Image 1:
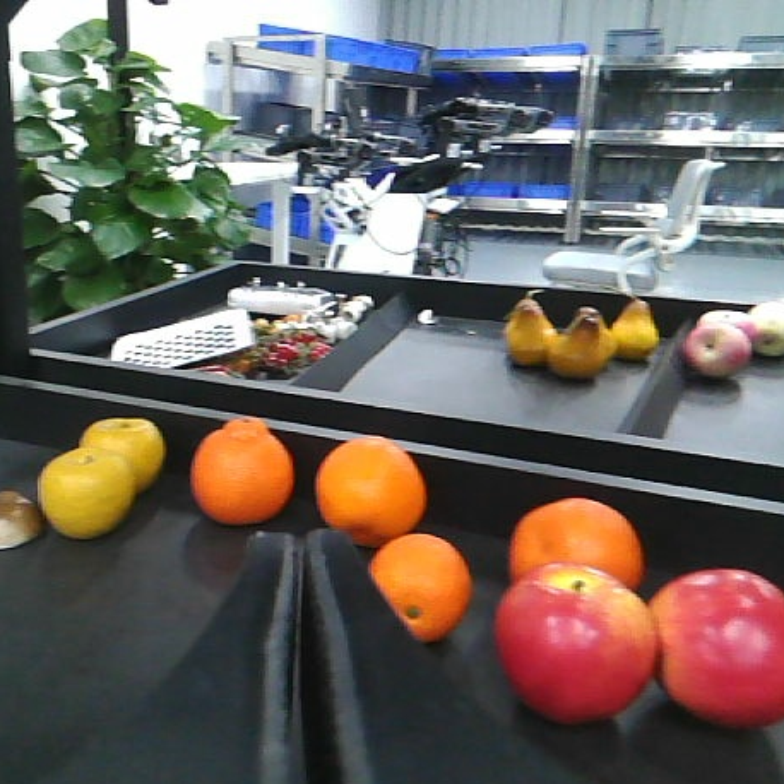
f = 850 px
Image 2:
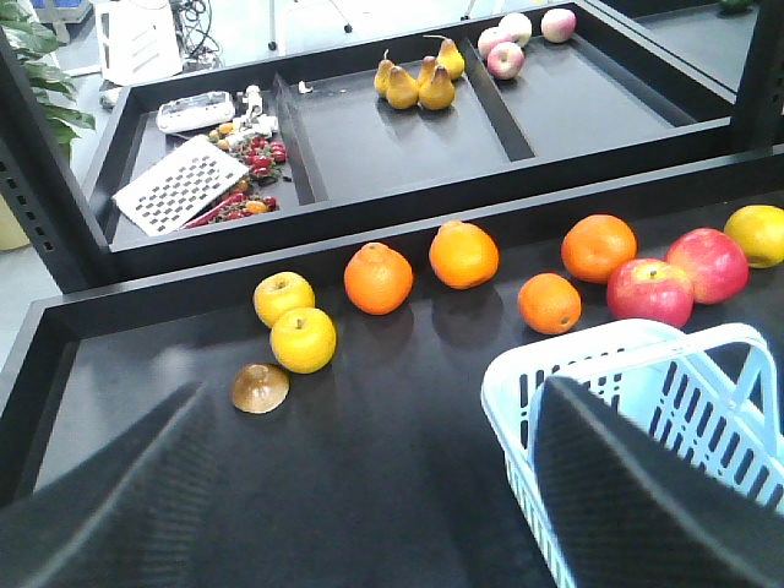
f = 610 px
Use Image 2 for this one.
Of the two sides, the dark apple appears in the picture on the right.
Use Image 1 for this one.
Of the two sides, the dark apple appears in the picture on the right.
